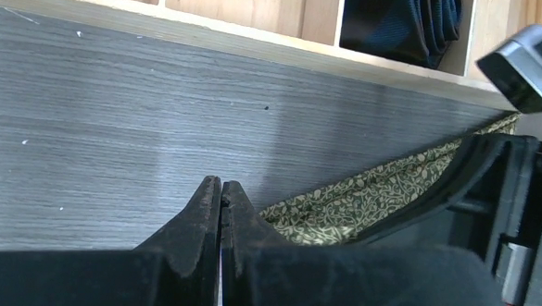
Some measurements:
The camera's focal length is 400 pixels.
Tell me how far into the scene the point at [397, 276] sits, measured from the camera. ~0.034m
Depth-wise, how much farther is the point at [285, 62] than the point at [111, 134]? ~0.037m
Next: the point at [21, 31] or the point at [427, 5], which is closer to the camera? the point at [21, 31]
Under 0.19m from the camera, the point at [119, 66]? nope
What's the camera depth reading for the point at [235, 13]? ~0.265m
